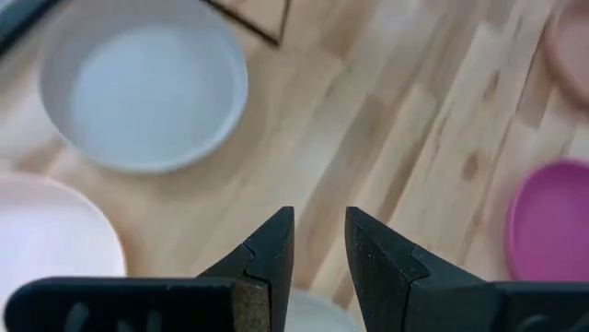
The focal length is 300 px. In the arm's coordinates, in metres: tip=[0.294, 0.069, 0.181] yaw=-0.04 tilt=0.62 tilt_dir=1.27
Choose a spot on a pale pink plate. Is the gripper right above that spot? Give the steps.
Pale pink plate: at (58, 235)
Going straight down, the gripper lands at: (272, 236)
Offset right in the picture ~ -0.188 m
Offset up in the picture ~ -0.001 m
Picture right, in the arm's axes = (cos(yaw), sin(yaw)) = (cos(-0.04), sin(-0.04)) = (0.999, -0.040)
Picture up, in the arm's axes = (-sin(yaw), cos(yaw)) = (0.040, 0.999)
Move = offset right * picture right + offset up * picture up = -0.188 * (0.999, -0.040) + (-0.001) * (0.040, 0.999) = (-0.188, 0.007) m
New position = tip + move = (0.294, 0.069) + (-0.188, 0.007) = (0.106, 0.076) m
Distance to move = sqrt((-0.188)**2 + 0.007**2) = 0.188 m
Lined up (within 0.02 m)? 0.188 >= 0.02, so no
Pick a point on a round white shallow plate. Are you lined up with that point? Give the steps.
Round white shallow plate: at (144, 83)
Going straight down, the gripper lands at: (272, 236)
Offset right in the picture ~ -0.133 m
Offset up in the picture ~ 0.150 m
Picture right, in the arm's axes = (cos(yaw), sin(yaw)) = (cos(-0.04), sin(-0.04)) = (0.999, -0.040)
Picture up, in the arm's axes = (-sin(yaw), cos(yaw)) = (0.040, 0.999)
Move = offset right * picture right + offset up * picture up = -0.133 * (0.999, -0.040) + 0.150 * (0.040, 0.999) = (-0.127, 0.155) m
New position = tip + move = (0.294, 0.069) + (-0.127, 0.155) = (0.167, 0.224) m
Distance to move = sqrt((-0.127)**2 + 0.155**2) = 0.200 m
Lined up (within 0.02 m)? 0.200 >= 0.02, so no
